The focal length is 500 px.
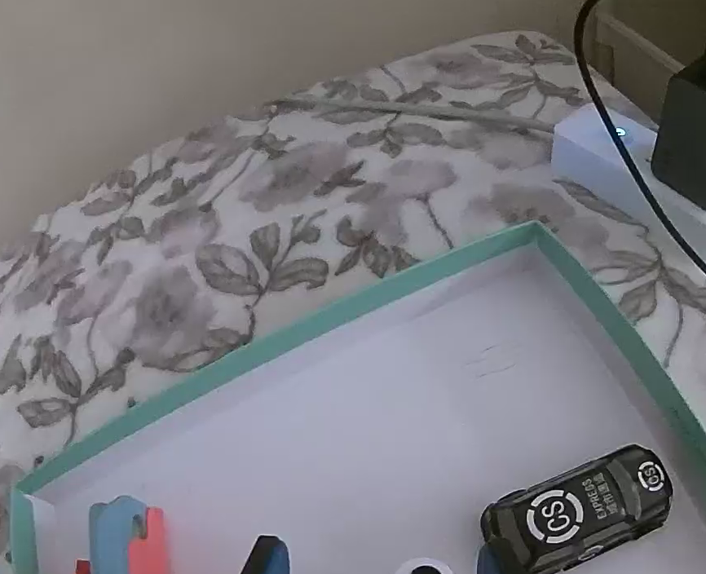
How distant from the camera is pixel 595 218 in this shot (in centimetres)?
24.9

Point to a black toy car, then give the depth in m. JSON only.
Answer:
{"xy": [584, 510], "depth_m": 0.135}

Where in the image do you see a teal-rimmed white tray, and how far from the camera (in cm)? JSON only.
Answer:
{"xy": [450, 400], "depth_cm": 20.1}

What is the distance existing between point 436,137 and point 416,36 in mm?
187

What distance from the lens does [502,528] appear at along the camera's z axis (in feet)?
0.47

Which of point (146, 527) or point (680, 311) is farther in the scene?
point (680, 311)

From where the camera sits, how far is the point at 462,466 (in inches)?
7.17

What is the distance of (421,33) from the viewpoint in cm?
43.6

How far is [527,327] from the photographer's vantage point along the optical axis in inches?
8.43

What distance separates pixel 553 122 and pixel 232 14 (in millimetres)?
280

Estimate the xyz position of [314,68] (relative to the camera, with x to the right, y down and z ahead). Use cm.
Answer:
(-3.7, -20.8, 44.2)

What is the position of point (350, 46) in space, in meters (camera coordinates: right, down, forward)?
(-0.004, -0.229, 0.434)

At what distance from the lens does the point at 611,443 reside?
0.567 feet

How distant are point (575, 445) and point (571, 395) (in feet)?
0.07

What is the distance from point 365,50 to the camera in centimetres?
44.0

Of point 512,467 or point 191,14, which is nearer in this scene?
point 512,467

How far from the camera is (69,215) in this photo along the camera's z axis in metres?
0.40

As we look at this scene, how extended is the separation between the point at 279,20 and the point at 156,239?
23.0 cm

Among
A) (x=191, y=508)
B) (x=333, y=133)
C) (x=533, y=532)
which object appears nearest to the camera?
(x=533, y=532)
